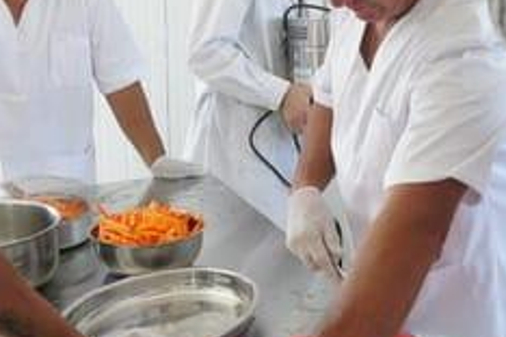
Input: Please estimate how far the metal tray at (171, 307) lies from the spot at pixel (27, 48). [meters]
Output: 1.14 metres.
Input: Guess how far the metal tray at (171, 307) is from the lens. [meters]
Output: 1.87 metres.
Input: Distance from camera: which is greater, the spot at pixel (27, 48) or the spot at pixel (427, 55)?
Output: The spot at pixel (27, 48).
Input: Is the camera closer to the spot at pixel (483, 70) than to the spot at pixel (44, 42)? (Y/N)
Output: Y.
Input: What is the Euclidean distance between the spot at pixel (427, 55) and the spot at pixel (44, 42), in meters?
Output: 1.35 metres.
